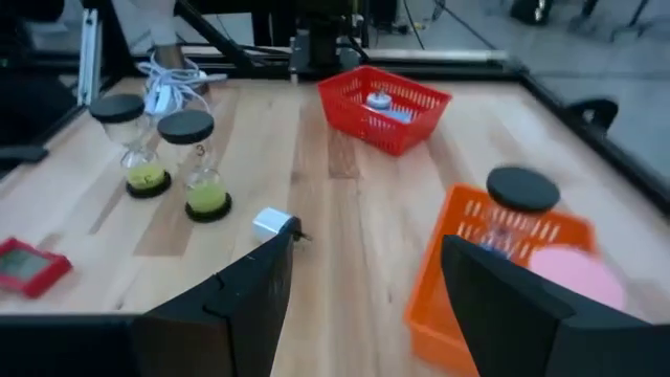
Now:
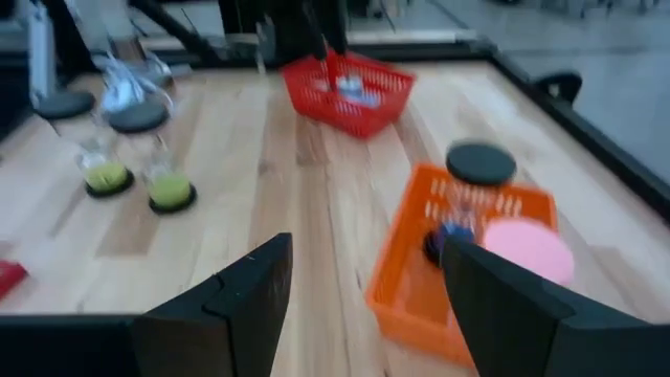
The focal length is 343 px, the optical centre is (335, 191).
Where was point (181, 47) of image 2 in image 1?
[219, 56]
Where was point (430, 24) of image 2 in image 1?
[456, 41]
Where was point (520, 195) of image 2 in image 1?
[559, 222]
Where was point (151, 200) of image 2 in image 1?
[187, 204]
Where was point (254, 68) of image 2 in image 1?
[287, 79]
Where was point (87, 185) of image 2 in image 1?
[127, 184]
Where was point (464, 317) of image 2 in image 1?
on the gripper
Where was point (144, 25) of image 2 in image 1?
[185, 34]
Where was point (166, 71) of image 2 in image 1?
[204, 78]
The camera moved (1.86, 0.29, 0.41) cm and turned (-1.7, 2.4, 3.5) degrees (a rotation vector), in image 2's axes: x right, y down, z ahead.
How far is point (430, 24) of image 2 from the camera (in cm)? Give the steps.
Match in image 1: (456, 41)
Lens distortion: small
Corrected for the turn = (456, 41) rotated by (1.7, -2.4, -3.5) degrees = (432, 24)
Shift in x = 432 − 430 = 2 px, too small to triangulate
Estimated depth ≈ 361.4 cm
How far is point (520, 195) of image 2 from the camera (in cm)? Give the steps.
Match in image 1: (559, 222)
Lens distortion: small
Corrected for the turn = (559, 222) rotated by (1.7, -2.4, -3.5) degrees = (540, 198)
Shift in x = 540 − 520 = 20 px
Pixels from centre = 540 − 335 = 205 px
Depth = (focal length × move right − pixels from centre × move ahead) / shift = (343 × 1.86 − 205 × 0.41) / 20 = (637.98 − 84.05) / 20 = 553.93 / 20 = 27.7 cm
